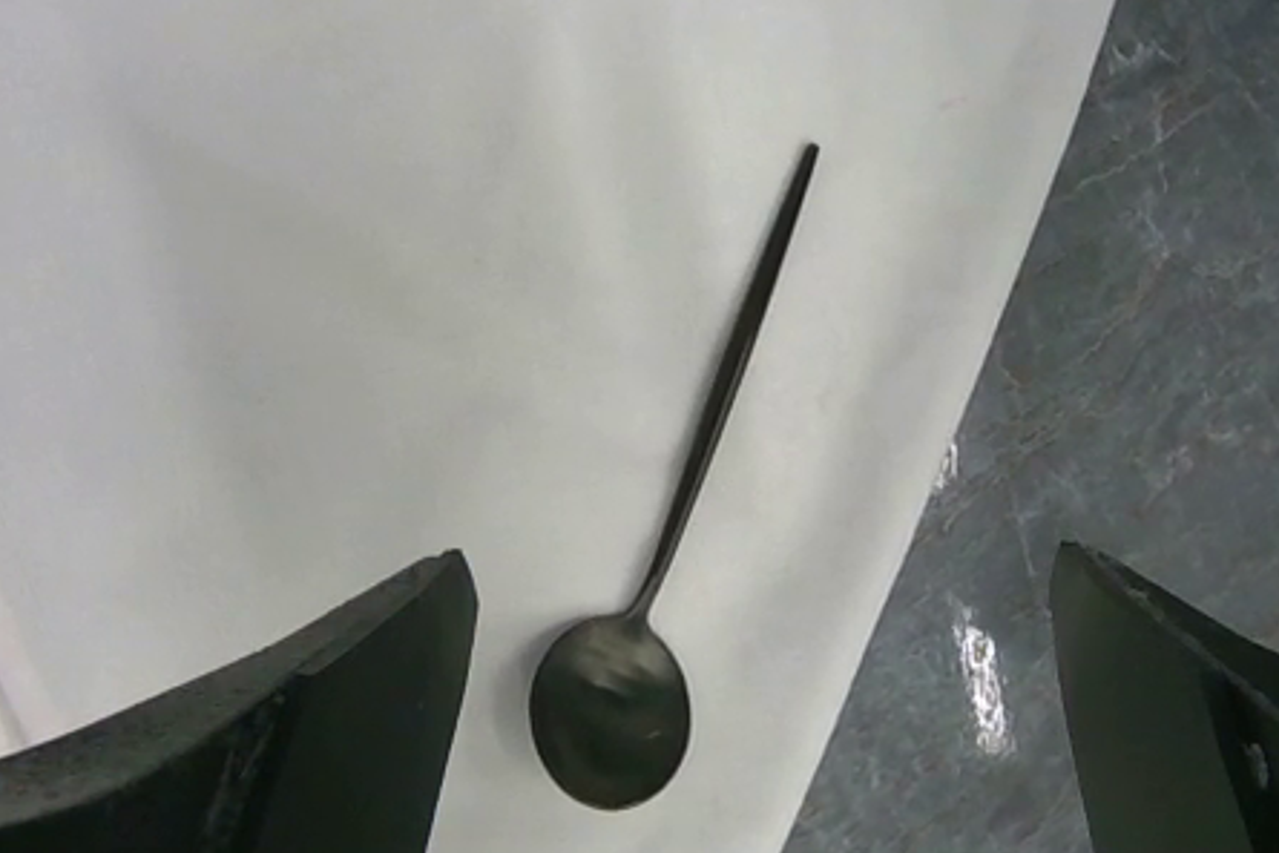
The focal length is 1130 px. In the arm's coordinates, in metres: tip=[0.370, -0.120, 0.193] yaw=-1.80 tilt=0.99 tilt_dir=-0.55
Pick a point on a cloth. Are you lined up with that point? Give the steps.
Cloth: at (311, 182)
Spot straight below the gripper: (487, 530)
Gap right in the image ≈ -0.047 m
Gap up in the image ≈ 0.092 m
Image right, in the arm's axes = (cos(yaw), sin(yaw)) = (cos(-1.80), sin(-1.80)) = (-0.227, -0.974)
Image up, in the arm's axes = (-sin(yaw), cos(yaw)) = (0.974, -0.227)
Move = gap right · image right + gap up · image up = -0.047 · (-0.227, -0.974) + 0.092 · (0.974, -0.227) = (0.100, 0.025) m
Target = tip + move = (0.370, -0.120) + (0.100, 0.025) = (0.470, -0.095) m
Distance to move = √(0.100² + 0.025²) = 0.103 m
Lined up (within 0.02 m)? 0.103 ≥ 0.02, so no
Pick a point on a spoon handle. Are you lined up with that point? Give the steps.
Spoon handle: at (745, 325)
Spot straight below the gripper: (487, 530)
Gap right in the image ≈ 0.077 m
Gap up in the image ≈ 0.060 m
Image right, in the arm's axes = (cos(yaw), sin(yaw)) = (cos(-1.80), sin(-1.80)) = (-0.227, -0.974)
Image up, in the arm's axes = (-sin(yaw), cos(yaw)) = (0.974, -0.227)
Move = gap right · image right + gap up · image up = 0.077 · (-0.227, -0.974) + 0.060 · (0.974, -0.227) = (0.041, -0.089) m
Target = tip + move = (0.370, -0.120) + (0.041, -0.089) = (0.411, -0.209) m
Distance to move = √(0.041² + (-0.089)²) = 0.098 m
Lined up (within 0.02 m)? 0.098 ≥ 0.02, so no
